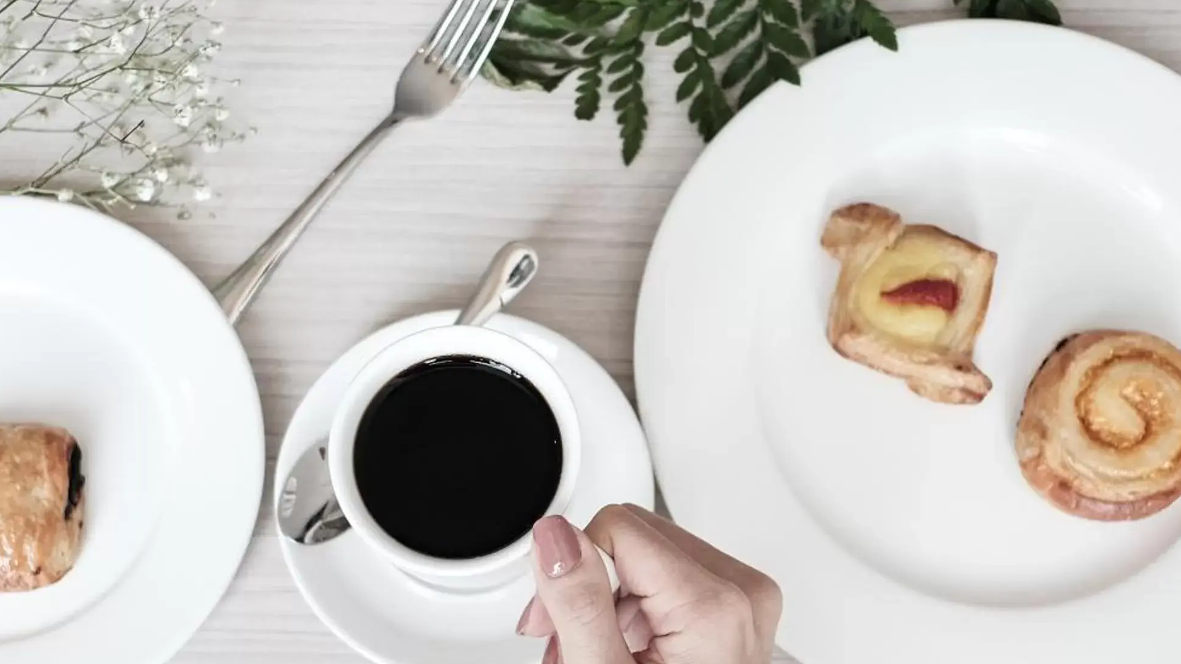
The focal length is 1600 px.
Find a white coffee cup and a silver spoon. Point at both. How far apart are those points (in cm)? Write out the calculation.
White coffee cup: at (410, 360), depth ≈ 57.1 cm
Silver spoon: at (312, 464), depth ≈ 60.1 cm
Difference across the image ≈ 5.4 cm
Depth difference = 60.1 - 57.1 = 3.0 cm
Distance = sqrt(difference across the image^2 + depth difference^2) = sqrt(5.4^2 + 3.0^2) = 6.2 cm
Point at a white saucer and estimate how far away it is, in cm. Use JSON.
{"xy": [423, 608], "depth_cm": 60.7}
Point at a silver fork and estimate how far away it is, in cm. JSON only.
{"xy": [412, 104], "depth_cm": 63.2}
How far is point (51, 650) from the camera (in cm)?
60.6
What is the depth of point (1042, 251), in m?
0.629
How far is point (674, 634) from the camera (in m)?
0.552
